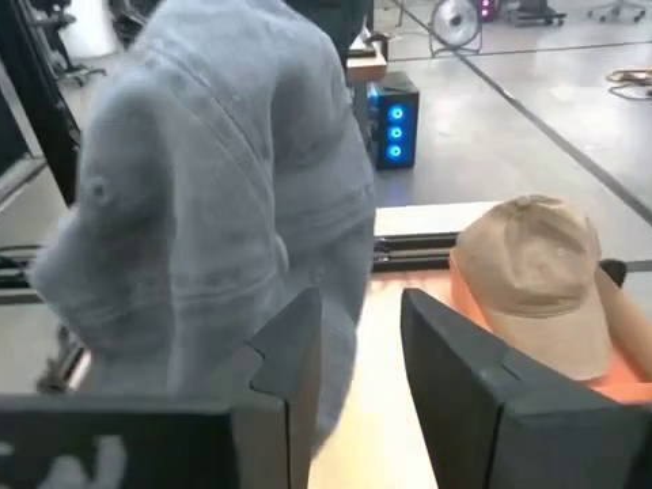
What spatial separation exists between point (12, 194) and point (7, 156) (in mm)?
396

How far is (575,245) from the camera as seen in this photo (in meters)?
0.529

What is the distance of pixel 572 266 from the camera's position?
0.524 meters

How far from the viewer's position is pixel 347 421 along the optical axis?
51.2 centimetres

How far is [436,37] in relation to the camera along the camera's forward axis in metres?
5.009

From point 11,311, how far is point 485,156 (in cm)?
289.8

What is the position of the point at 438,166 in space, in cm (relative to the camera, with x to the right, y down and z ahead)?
(73.6, -51.6, 292.9)

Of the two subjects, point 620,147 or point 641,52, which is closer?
point 620,147

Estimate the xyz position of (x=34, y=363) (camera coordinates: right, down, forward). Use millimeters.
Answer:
(-1213, 494, 1800)

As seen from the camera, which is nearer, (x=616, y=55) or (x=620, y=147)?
(x=620, y=147)

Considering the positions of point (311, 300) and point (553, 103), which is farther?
point (553, 103)

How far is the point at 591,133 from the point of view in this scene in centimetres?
317.4

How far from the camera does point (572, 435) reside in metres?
0.044

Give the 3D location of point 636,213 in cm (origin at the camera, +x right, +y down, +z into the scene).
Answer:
(161.4, -15.9, 230.9)

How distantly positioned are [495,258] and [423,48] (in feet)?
16.524

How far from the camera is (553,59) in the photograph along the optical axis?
15.357 feet

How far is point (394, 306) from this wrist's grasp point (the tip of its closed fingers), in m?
0.576

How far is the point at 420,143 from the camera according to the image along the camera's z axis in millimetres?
3246

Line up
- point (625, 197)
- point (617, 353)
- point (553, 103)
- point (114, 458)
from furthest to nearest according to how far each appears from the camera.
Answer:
point (553, 103) > point (625, 197) > point (617, 353) > point (114, 458)

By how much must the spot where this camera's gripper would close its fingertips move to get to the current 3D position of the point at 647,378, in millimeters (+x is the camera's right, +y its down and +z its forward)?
(361, 136, 401)

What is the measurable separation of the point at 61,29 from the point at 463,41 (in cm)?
428.2

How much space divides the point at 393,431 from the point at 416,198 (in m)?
2.195

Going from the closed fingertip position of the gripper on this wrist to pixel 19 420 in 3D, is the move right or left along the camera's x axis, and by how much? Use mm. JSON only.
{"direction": "left", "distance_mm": 33}

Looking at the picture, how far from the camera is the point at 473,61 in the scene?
4836mm

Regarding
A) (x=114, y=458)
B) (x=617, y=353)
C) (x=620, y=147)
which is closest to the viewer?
(x=114, y=458)

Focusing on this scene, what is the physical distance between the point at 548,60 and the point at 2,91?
5.072m

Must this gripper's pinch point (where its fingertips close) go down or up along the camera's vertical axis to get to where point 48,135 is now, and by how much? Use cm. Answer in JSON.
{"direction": "up", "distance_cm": 16.7}
